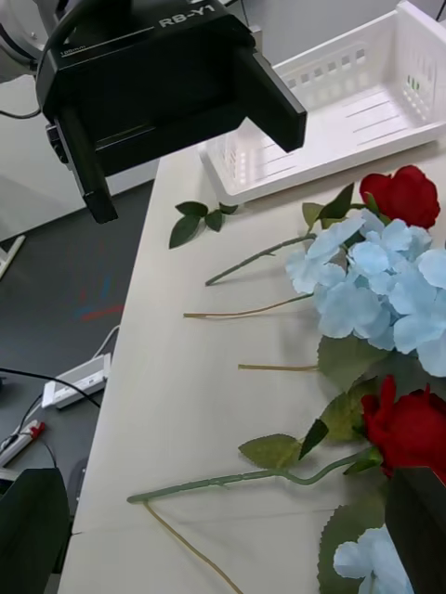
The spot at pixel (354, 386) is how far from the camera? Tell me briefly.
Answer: 347 millimeters, roughly.
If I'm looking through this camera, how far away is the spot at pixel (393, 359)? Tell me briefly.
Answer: It's about 350 millimeters away.
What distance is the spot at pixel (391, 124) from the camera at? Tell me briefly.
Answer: I'd estimate 592 millimeters.
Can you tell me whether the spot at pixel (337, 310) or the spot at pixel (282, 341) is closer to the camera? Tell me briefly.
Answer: The spot at pixel (337, 310), I think.
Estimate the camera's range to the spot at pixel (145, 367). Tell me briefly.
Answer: It's roughly 486 millimeters from the lens.
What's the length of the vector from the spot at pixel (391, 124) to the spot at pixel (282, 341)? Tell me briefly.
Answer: Straight line: 430 millimeters.
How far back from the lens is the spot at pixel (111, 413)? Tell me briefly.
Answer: 458 millimeters, roughly.
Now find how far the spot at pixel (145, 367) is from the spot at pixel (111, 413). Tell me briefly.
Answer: 71 millimeters or so.
